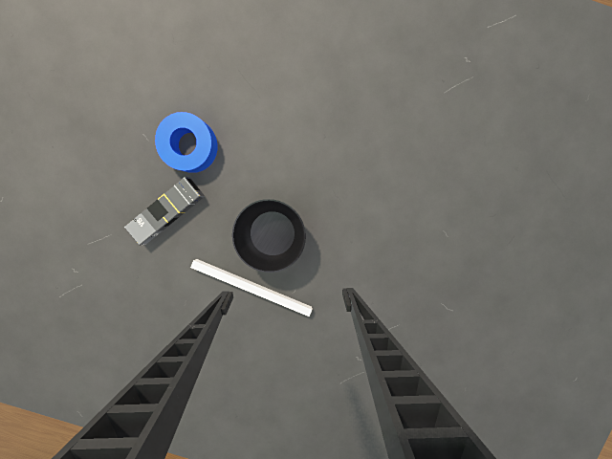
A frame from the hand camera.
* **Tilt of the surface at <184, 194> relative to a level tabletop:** 0°
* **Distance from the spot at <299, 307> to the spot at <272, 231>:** 4.1 inches
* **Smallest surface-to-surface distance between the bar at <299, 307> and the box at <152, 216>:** 2.2 inches
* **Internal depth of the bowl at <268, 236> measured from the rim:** 1.0 inches
